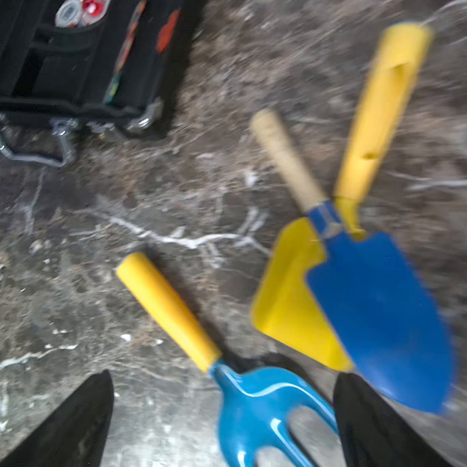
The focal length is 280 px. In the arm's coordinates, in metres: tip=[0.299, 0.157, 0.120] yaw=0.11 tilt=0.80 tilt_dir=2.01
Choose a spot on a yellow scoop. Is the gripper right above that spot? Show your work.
Yellow scoop: pixel (288, 316)
Going straight down, the gripper lands at: (272, 348)
Gap right in the picture ≈ 0.013 m
Gap up in the picture ≈ 0.021 m
Picture right, in the arm's axes = (cos(yaw), sin(yaw)) = (cos(0.11), sin(0.11)) = (0.994, 0.110)
Picture up, in the arm's axes = (-sin(yaw), cos(yaw)) = (-0.110, 0.994)
Move = gap right · picture right + gap up · picture up = 0.013 · (0.994, 0.110) + 0.021 · (-0.110, 0.994) = (0.011, 0.022) m
New position = tip + move = (0.299, 0.157) + (0.011, 0.022) = (0.310, 0.179) m
Distance to move = √(0.011² + 0.022²) = 0.025 m
Lined up (within 0.02 m)? 0.025 ≥ 0.02, so no
